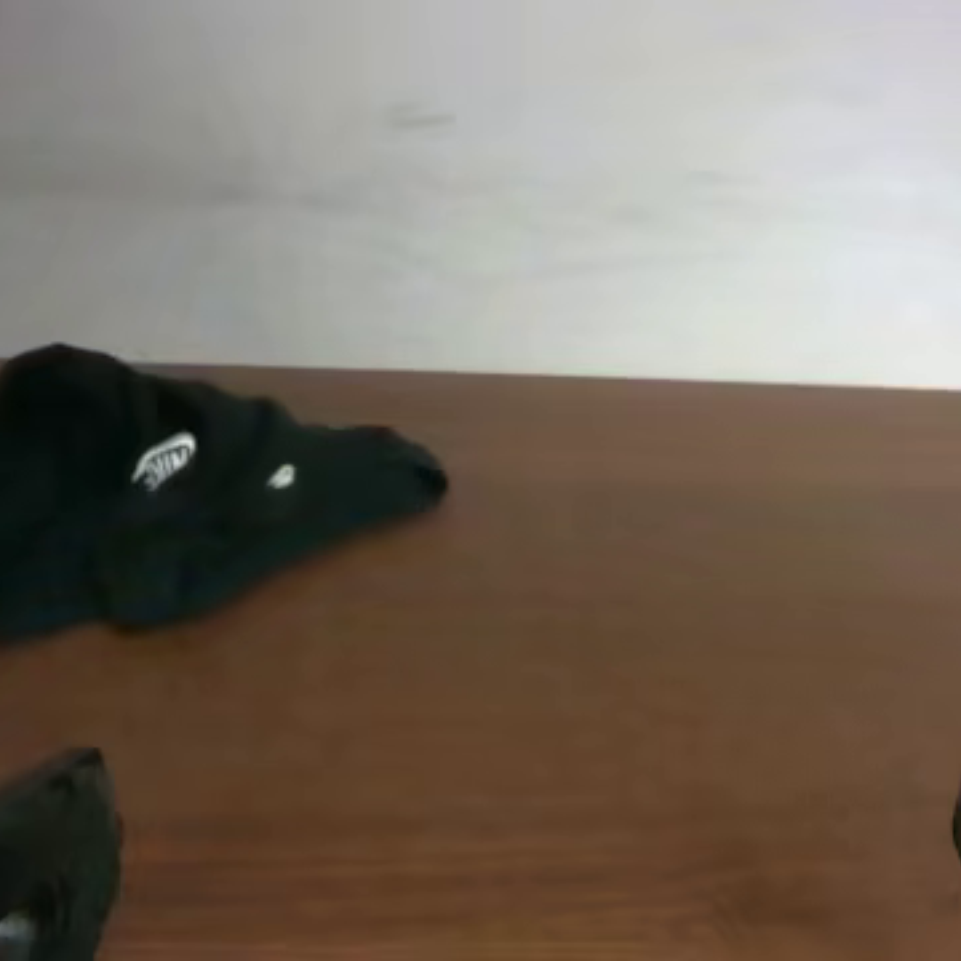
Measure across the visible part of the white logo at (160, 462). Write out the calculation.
Actual size ≈ 3.3 cm
Edge pixels: (137, 481), (191, 438)
Size in the image = √((191 − 137)² + (481 − 438)²) = 69 px
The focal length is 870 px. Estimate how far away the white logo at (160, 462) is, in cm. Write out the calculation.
Distance = focal length × actual size / size in the image = 870 × 3.3 / 69 = 41.6 cm
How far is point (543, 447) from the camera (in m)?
0.521
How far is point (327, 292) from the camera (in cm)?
59.0
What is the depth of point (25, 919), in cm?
8.2
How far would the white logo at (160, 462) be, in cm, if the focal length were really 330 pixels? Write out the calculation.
Distance = focal length × actual size / size in the image = 330 × 3.3 / 69 = 15.8 cm
